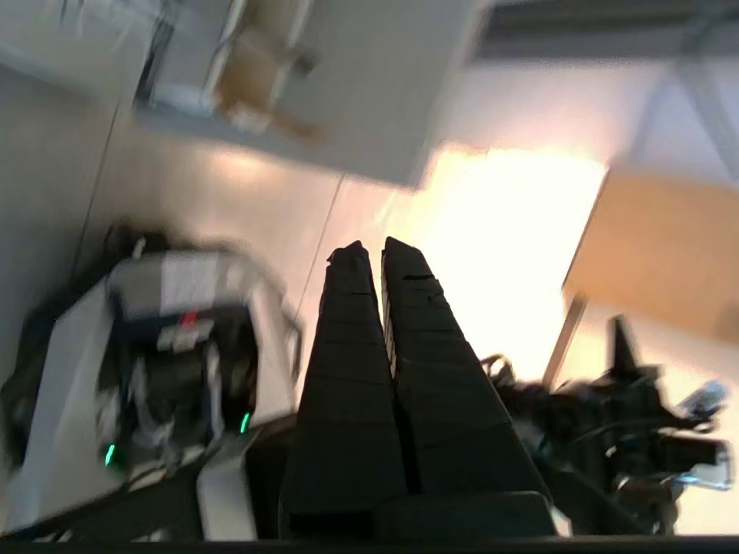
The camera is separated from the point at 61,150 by 34.5 in.
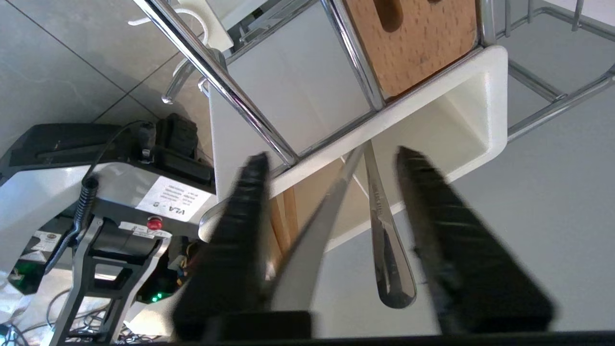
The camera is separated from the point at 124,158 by 19.6 in.
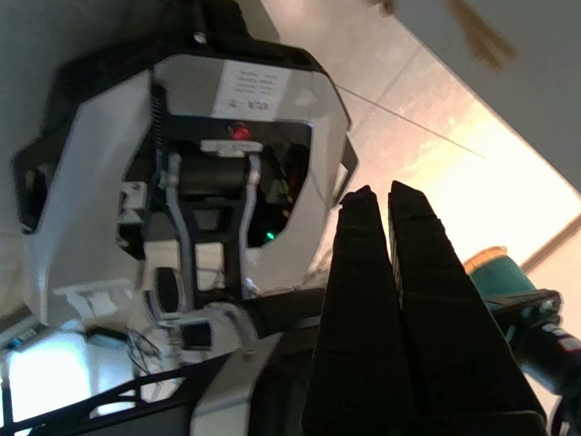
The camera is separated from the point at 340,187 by 37.9 in.
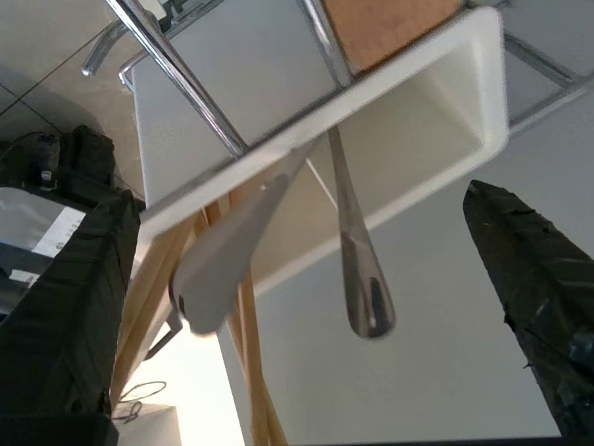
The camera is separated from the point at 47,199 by 19.9 in.
